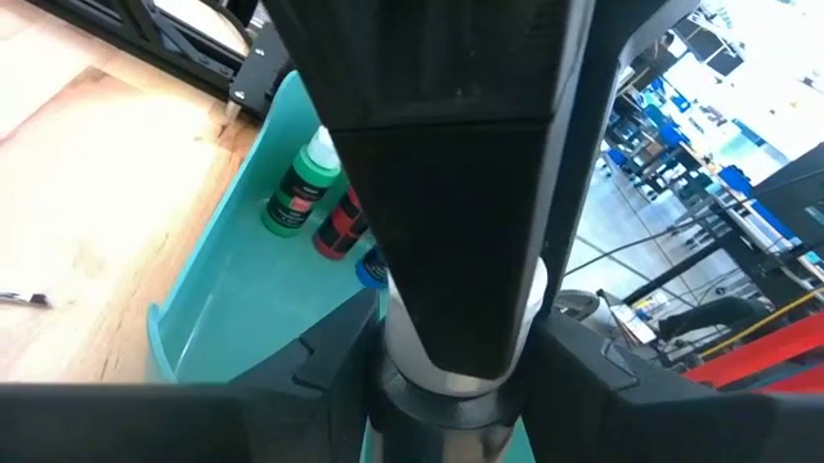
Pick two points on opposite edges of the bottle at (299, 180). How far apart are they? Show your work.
True span: about 3.2 cm
Edges: (287, 172), (322, 196)
Span in pixels = sqrt((322 - 287)^2 + (196 - 172)^2) = 42 px
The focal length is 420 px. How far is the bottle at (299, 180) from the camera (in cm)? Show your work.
Distance = focal length * true span / span in pixels = 420 * 3.2 / 42 = 32.0 cm
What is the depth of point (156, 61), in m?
0.38
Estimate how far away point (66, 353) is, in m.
0.21
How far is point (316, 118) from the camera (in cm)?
31.8
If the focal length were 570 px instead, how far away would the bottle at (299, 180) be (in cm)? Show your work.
Distance = focal length * true span / span in pixels = 570 * 3.2 / 42 = 43.4 cm
